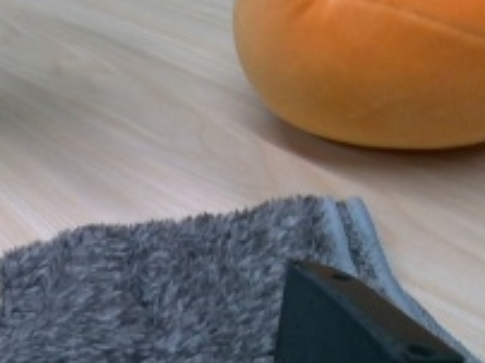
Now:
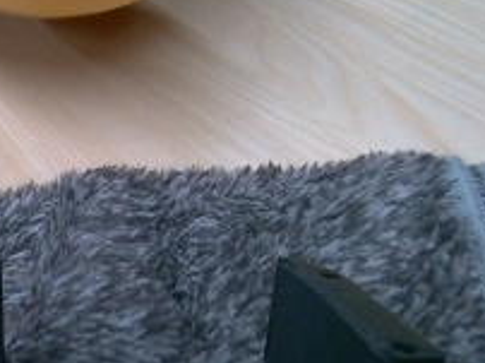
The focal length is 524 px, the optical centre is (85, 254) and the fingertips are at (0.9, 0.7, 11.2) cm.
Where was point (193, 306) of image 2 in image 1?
[154, 308]
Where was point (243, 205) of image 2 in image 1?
[186, 241]
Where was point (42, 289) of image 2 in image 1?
[49, 302]
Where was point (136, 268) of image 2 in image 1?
[113, 285]
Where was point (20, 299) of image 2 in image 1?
[35, 314]
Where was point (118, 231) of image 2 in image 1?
[100, 264]
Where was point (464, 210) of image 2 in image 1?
[330, 227]
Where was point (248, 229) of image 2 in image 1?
[189, 255]
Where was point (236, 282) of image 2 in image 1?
[183, 290]
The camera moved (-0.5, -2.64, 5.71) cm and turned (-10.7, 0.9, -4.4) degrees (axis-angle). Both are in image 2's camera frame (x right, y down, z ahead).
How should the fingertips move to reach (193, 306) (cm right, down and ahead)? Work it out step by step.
Match in image 1: (154, 308)
Lens distortion: small
With the camera's turn undone = (154, 308) rotated by (10.7, -0.9, 4.4) degrees = (145, 215)
Parallax in y = 215 - 306 = -91 px
Pixels from centre = 215 - 254 = -39 px
Depth = (focal length * move down - pixels from centre * move ahead) / parallax = (524 * (-2.64) - (-39) * 5.71) / (-91) = (-1383.36 - (-222.69)) / (-91) = -1160.67 / (-91) = 12.8 cm
Right of the camera = (x - centre x) * depth / focal length = (193 - 85) * 12.8 / 524 = 2.6 cm
Down from the camera = (y - centre y) * depth / focal length = (306 - 254) * 12.8 / 524 = 1.3 cm
Offset = (right, down, depth) - fingertips = (2.6, 1.3, 12.8) - (0.9, 0.7, 11.2) = (1.7, 0.6, 1.6) cm
Would closing now pinch that exact spot? maybe
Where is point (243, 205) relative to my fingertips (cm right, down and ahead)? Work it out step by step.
Match in image 1: (186, 241)
Lens distortion: small
With the camera's turn undone = (186, 241) rotated by (10.7, -0.9, 4.4) degrees = (184, 149)
Parallax in x = 184 - 243 = -59 px
Pixels from centre = 184 - 85 = 99 px
Depth = (focal length * move right - pixels from centre * move ahead) / parallax = (524 * (-0.5) - 99 * 5.71) / (-59) = (-262 - 565.29) / (-59) = -827.29 / (-59) = 14.0 cm
Right of the camera = (x - centre x) * depth / focal length = (243 - 85) * 14.0 / 524 = 4.2 cm
Down from the camera = (y - centre y) * depth / focal length = (205 - 254) * 14.0 / 524 = -1.3 cm
Offset = (right, down, depth) - fingertips = (4.2, -1.3, 14.0) - (0.9, 0.7, 11.2) = (3.3, -2.0, 2.8) cm
Would closing now pinch that exact spot? no
